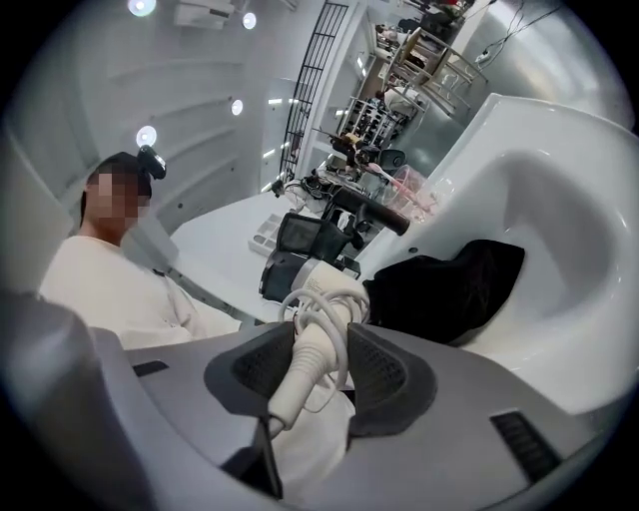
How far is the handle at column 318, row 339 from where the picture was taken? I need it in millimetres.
That's 99 millimetres.
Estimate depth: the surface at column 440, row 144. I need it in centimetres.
112.3 centimetres, roughly.
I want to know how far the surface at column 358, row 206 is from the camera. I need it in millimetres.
Its depth is about 327 millimetres.
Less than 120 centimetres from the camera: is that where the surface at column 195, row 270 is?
No.
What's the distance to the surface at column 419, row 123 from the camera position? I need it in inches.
Somewhere near 65.3 inches.
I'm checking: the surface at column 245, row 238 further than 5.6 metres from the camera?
No.
